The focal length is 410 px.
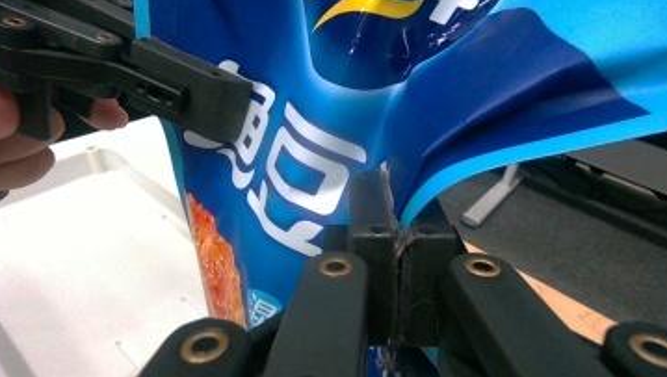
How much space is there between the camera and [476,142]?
3.23 inches

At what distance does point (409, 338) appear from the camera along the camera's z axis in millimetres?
82

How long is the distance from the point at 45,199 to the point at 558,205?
1.766 meters

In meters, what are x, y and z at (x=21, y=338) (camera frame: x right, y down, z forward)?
(-0.261, 0.126, 0.344)

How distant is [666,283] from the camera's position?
1.362 metres

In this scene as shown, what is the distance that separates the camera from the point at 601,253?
1.459 m

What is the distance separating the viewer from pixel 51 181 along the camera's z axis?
19.47 inches

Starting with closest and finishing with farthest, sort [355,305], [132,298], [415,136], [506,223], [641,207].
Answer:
[355,305], [415,136], [132,298], [506,223], [641,207]

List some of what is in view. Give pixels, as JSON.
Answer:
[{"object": "crumpled blue film", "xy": [470, 103]}]

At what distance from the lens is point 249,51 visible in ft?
0.386

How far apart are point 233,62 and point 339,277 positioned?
0.083 m

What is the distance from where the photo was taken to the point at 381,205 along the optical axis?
0.089 meters

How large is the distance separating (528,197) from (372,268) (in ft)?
6.031

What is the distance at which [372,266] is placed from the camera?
0.254 ft

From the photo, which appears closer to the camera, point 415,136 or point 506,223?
point 415,136

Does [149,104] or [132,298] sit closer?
[149,104]

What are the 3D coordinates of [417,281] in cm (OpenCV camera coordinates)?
(1.7, 1.8, 8.0)

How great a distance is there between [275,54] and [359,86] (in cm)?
2.6
